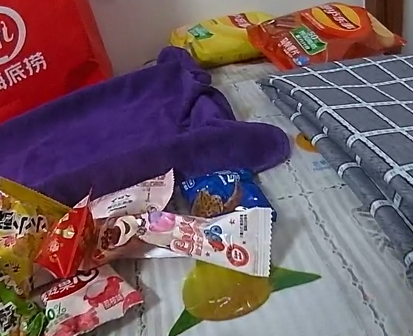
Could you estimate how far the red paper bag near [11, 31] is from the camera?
39.2 centimeters
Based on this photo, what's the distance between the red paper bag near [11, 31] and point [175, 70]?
22.8 centimeters
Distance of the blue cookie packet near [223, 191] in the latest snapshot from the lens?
23.3 centimeters
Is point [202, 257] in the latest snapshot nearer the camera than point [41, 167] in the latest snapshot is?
yes
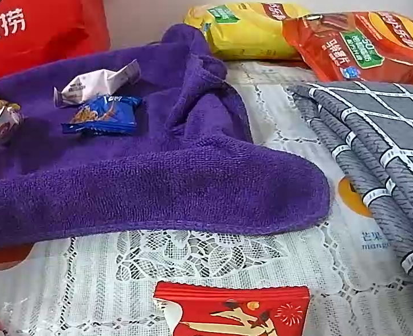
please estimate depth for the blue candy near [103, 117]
24.2 centimeters
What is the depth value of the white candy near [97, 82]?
26.9 centimeters
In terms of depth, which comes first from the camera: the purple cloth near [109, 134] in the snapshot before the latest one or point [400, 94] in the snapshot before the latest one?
point [400, 94] in the snapshot before the latest one
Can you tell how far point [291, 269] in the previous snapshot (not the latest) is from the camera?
19.0 centimeters
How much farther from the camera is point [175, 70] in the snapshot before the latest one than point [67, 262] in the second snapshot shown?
26.7 centimeters
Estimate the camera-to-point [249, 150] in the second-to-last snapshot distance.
26.4 centimeters
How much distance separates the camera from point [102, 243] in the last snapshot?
16.2 centimeters
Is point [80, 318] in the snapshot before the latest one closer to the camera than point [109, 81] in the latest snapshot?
yes
